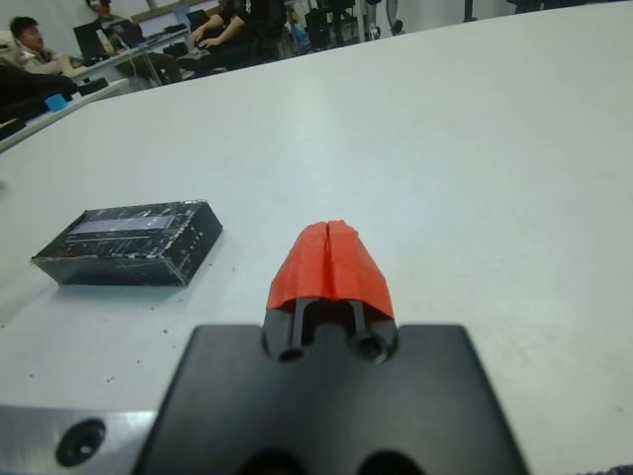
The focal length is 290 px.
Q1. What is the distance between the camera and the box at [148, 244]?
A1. 17.2 centimeters

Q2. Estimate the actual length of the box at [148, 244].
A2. 11.5 centimeters

